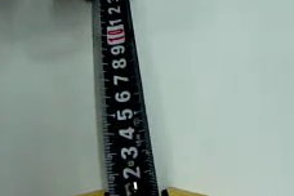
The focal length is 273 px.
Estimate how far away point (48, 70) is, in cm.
17.1
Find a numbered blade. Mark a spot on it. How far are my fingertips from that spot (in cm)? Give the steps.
Where the fingertips would meet: pixel (147, 186), depth ≈ 12.5 cm
Numbered blade: pixel (123, 111), depth ≈ 13.3 cm
Ahead = object depth - fingertip depth = 13.3 - 12.5 = 0.8 cm
Right of the fingertips ≈ -1.2 cm
Down from the fingertips ≈ -3.8 cm
Total distance = √(ahead² + right² + down²) = √(0.8² + (-1.2)² + (-3.8)²) = 4.1 cm
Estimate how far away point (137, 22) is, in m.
0.183
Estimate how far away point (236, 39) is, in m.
0.170
